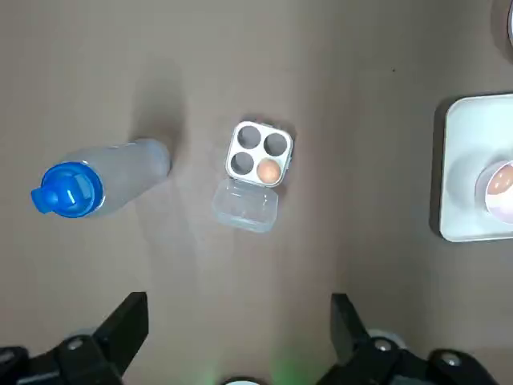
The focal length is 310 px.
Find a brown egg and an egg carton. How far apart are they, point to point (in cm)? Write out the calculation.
Brown egg: at (268, 170), depth ≈ 52.8 cm
Egg carton: at (257, 142), depth ≈ 54.9 cm
Offset across the image ≈ 5.4 cm
Depth offset = 54.9 - 52.8 = 2.1 cm
Distance = √(offset across the image² + depth offset²) = √(5.4² + 2.1²) = 5.8 cm
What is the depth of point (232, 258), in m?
0.62
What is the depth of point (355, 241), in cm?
60.7
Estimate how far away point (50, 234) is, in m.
0.61
